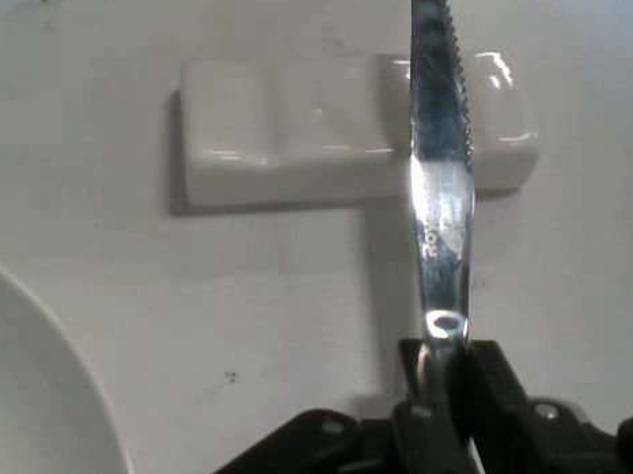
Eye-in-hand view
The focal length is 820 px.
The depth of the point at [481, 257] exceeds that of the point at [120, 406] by 3.3 cm.
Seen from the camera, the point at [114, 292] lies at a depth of 22.8 cm.
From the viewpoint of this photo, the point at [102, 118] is 25.1 cm away.
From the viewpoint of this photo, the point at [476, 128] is 24.3 cm away.
